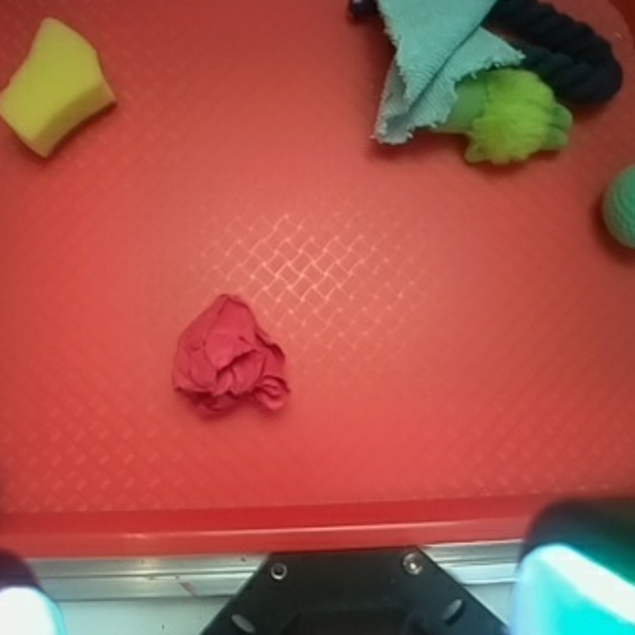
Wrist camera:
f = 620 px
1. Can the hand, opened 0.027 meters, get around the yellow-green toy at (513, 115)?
no
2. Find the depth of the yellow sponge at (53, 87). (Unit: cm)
About 27.5 centimeters from the camera.
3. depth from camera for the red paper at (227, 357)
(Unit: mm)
254 millimeters or so.
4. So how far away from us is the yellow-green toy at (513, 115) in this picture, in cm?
The depth is 27.6 centimeters.
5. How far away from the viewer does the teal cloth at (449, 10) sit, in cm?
It's about 27.1 centimeters away.
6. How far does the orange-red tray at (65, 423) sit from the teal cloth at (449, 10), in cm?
Around 25.8 centimeters.
